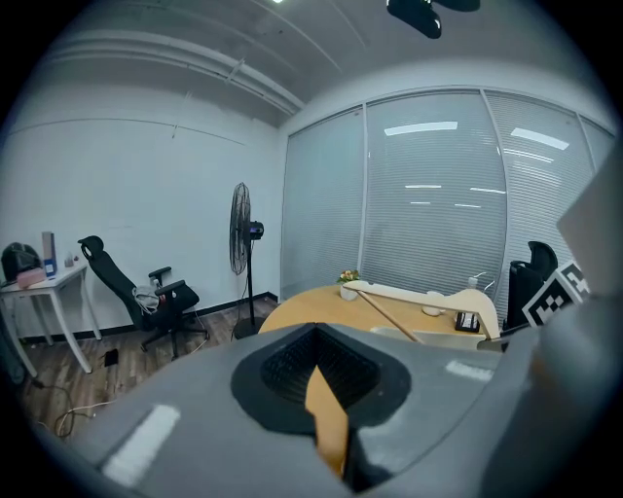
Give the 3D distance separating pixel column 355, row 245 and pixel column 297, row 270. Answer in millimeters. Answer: around 775 millimeters
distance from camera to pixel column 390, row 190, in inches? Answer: around 39.2 inches
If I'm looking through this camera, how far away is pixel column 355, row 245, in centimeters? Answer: around 121.9 centimeters
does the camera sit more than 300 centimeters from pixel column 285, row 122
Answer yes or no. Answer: no
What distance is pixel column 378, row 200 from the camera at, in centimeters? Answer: around 106.8 centimeters
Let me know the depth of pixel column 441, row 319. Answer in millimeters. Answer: around 480 millimeters
